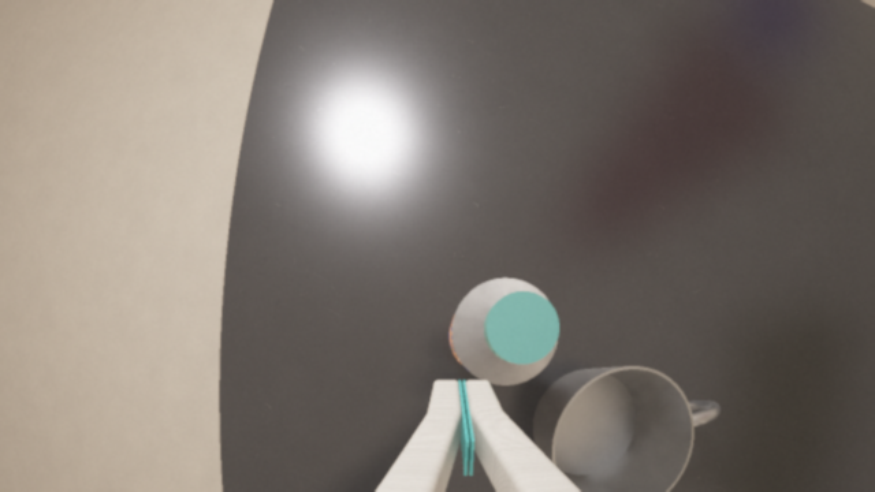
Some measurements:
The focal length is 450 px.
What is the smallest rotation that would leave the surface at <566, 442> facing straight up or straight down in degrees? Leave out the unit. 0
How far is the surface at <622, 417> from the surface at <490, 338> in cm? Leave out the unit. 21.5
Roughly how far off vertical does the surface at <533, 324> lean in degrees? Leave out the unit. 90
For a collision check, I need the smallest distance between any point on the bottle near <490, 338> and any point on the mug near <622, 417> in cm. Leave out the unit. 3.2
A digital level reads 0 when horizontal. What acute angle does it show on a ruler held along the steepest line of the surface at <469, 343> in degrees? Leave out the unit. 66
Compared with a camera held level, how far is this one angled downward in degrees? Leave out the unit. 77
